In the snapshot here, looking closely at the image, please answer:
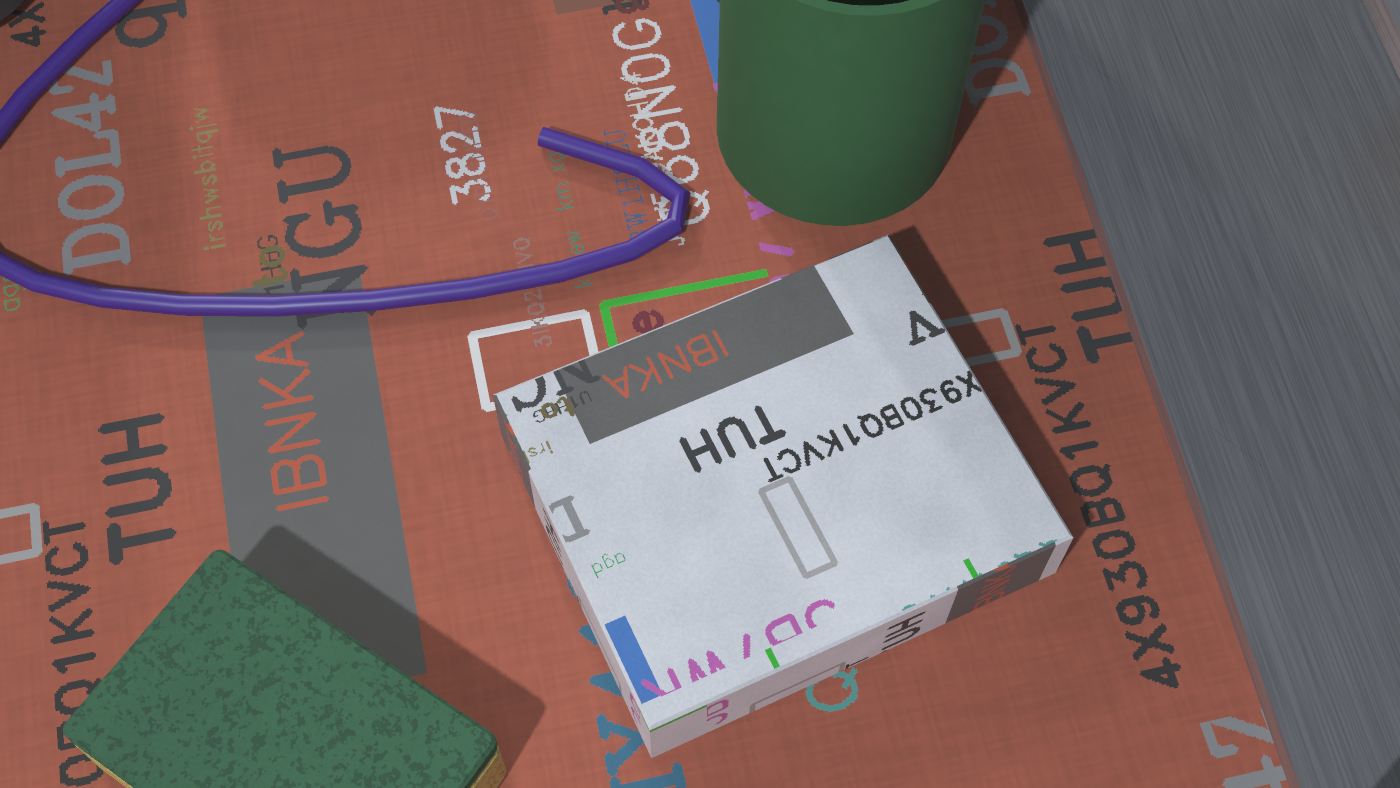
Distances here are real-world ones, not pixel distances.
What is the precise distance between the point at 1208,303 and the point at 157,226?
29.6 centimetres

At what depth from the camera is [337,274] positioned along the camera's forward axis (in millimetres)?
497

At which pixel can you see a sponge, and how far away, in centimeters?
(270, 702), 41.1 centimeters

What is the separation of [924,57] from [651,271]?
0.102 metres

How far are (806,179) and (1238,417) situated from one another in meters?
0.132

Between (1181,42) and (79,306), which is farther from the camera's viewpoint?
(1181,42)

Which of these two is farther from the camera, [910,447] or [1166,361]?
[1166,361]

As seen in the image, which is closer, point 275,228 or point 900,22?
point 900,22

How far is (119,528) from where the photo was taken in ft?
1.515

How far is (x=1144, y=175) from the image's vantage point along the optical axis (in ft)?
1.662

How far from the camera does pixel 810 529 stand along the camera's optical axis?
43.5 cm

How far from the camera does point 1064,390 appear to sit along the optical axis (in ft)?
1.582

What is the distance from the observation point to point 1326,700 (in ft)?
1.431

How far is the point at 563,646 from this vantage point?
448 mm

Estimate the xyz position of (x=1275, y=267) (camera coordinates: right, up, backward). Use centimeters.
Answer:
(16.0, 3.5, -49.3)

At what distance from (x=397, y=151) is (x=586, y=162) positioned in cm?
5.5

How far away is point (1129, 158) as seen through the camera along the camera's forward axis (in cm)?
50.9

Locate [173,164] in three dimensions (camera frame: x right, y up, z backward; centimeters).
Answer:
(-15.3, 6.7, -51.4)
